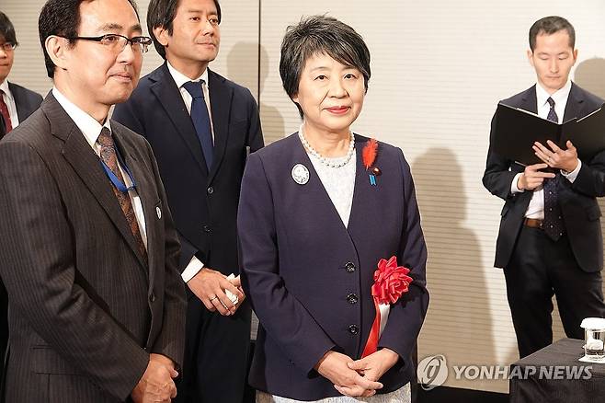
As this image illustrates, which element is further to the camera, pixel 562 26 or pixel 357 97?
pixel 562 26

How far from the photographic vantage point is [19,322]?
2.08m

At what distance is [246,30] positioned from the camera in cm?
469

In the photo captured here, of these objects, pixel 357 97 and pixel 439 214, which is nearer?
pixel 357 97

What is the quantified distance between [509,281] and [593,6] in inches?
54.4

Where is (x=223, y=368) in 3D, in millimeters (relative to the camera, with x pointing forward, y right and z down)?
(3197, -283, 602)

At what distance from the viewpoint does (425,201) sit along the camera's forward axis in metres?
4.55

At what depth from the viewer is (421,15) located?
444 cm

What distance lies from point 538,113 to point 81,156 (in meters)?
2.44

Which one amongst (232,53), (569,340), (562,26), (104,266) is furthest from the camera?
(232,53)

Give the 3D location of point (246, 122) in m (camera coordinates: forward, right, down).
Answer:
(3.37, -0.21, -0.30)

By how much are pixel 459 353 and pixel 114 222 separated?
2875mm

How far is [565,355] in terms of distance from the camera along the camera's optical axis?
2527 mm

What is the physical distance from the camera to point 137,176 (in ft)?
7.44

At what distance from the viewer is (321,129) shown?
238 cm

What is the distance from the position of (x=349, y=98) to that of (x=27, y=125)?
2.68ft

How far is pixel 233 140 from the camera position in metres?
3.28

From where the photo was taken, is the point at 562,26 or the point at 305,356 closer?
the point at 305,356

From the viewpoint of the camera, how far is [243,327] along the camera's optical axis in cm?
323

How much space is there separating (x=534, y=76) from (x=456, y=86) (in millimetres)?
380

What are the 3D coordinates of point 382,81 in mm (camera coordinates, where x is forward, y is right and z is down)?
(4531, 411, -613)

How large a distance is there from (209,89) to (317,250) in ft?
4.16

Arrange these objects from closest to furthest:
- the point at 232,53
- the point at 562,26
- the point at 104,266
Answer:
the point at 104,266, the point at 562,26, the point at 232,53
